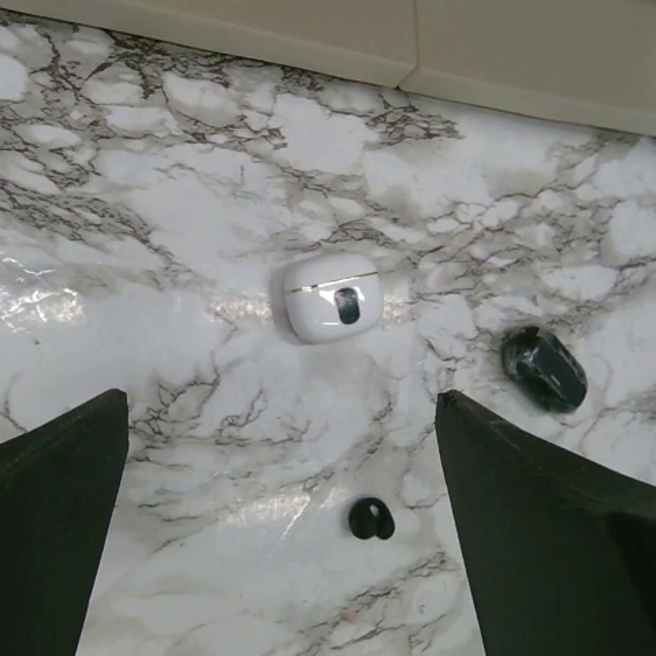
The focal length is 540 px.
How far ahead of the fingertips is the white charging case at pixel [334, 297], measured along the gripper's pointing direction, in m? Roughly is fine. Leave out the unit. 0.11
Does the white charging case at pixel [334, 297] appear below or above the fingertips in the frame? above
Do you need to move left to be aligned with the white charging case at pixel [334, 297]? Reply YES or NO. NO
